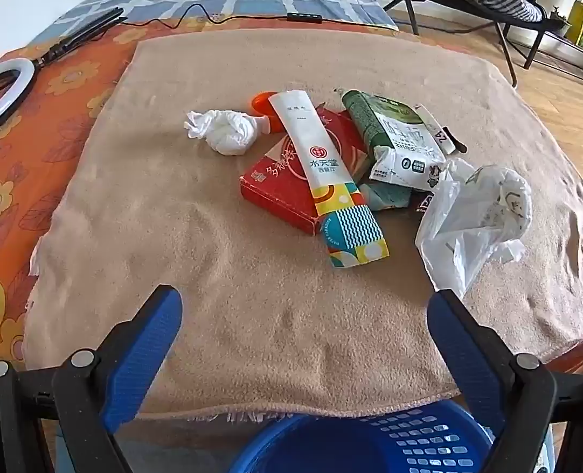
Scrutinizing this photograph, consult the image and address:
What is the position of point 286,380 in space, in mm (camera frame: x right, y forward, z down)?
(-4, 199, 93)

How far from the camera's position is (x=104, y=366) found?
0.068m

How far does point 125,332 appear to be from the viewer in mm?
81

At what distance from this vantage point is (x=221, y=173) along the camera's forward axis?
289 millimetres

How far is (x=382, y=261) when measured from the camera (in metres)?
0.253

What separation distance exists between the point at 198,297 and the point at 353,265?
113 mm

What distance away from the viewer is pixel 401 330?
225 millimetres

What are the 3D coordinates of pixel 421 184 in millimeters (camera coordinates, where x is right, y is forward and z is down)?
(110, 263, -42)

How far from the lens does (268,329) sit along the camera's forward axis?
22.0cm

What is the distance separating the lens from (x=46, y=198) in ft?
0.888

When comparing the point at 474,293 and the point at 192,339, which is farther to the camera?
the point at 474,293

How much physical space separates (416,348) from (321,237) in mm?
113

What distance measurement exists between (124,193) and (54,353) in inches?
5.99

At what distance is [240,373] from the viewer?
19.8cm

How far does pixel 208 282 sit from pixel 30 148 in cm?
30.8

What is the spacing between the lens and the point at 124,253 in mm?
238

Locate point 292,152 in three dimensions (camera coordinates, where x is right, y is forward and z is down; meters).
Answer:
(0.001, 0.284, -0.073)

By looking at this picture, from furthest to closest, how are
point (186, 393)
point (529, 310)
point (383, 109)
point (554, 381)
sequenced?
point (383, 109)
point (529, 310)
point (186, 393)
point (554, 381)

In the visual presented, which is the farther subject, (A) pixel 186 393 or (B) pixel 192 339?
(B) pixel 192 339

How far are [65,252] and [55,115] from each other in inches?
9.62

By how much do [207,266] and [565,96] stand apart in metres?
1.887

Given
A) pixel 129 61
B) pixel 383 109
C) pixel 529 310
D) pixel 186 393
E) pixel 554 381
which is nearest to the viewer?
pixel 554 381
